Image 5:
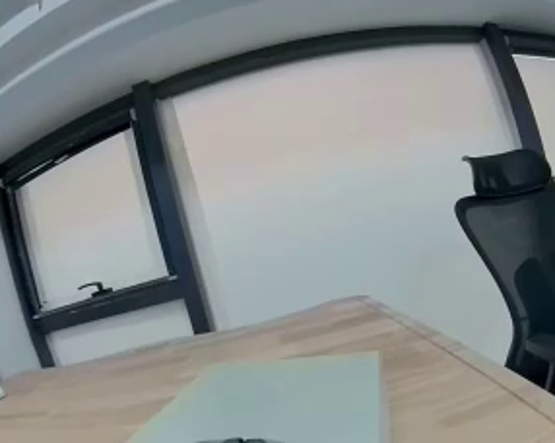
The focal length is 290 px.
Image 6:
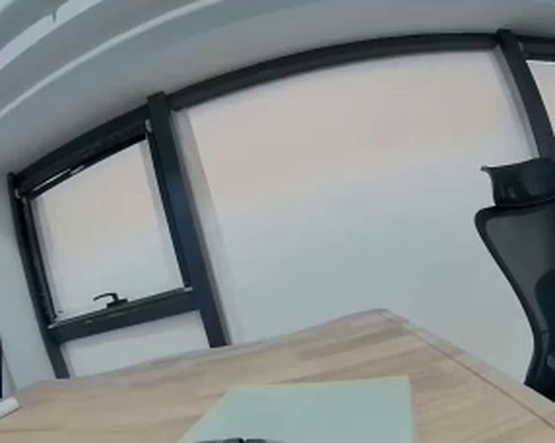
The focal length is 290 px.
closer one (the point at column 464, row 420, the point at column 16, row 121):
the point at column 464, row 420
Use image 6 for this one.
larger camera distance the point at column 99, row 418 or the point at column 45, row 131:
the point at column 45, row 131
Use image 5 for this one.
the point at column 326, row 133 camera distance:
119.6 cm
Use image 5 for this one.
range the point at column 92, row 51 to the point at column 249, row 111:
64.2 cm
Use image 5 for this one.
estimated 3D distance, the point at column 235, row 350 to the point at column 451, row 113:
129.4 cm
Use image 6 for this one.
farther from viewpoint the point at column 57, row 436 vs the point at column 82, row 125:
the point at column 82, row 125
